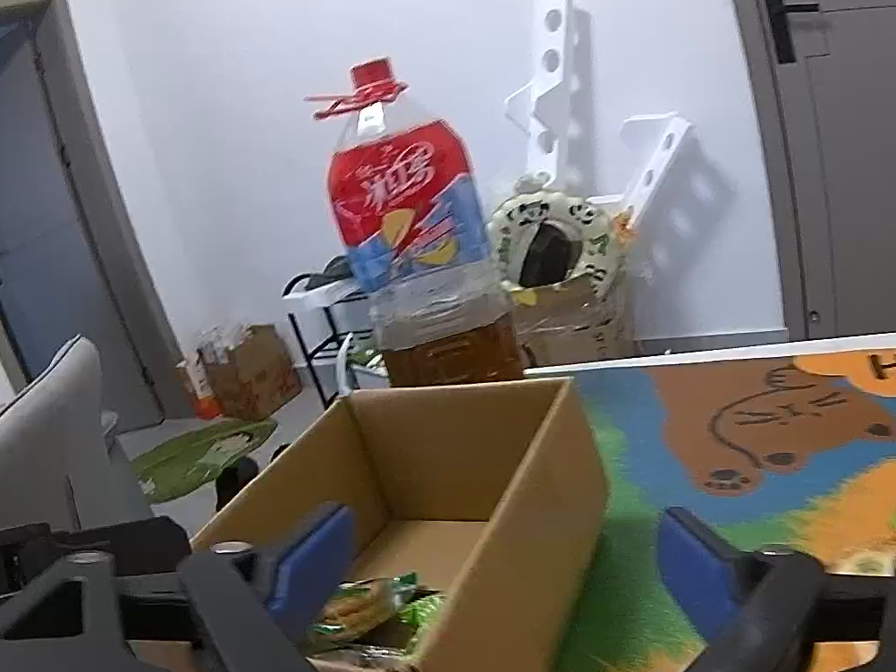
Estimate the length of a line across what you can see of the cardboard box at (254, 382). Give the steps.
True size: about 30.1 cm
Edge pixels: (237, 346), (270, 414)
Size in pixels = sqrt((270 - 237)^2 + (414 - 346)^2) = 76 px
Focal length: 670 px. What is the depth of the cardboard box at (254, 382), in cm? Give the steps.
Distance = focal length * true size / size in pixels = 670 * 30.1 / 76 = 265.4 cm
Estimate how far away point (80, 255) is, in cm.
250.7
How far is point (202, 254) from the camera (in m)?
2.602
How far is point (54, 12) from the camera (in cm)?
205.7
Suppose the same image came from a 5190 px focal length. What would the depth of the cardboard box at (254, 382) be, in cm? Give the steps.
Distance = focal length * true size / size in pixels = 5190 * 30.1 / 76 = 2055.5 cm
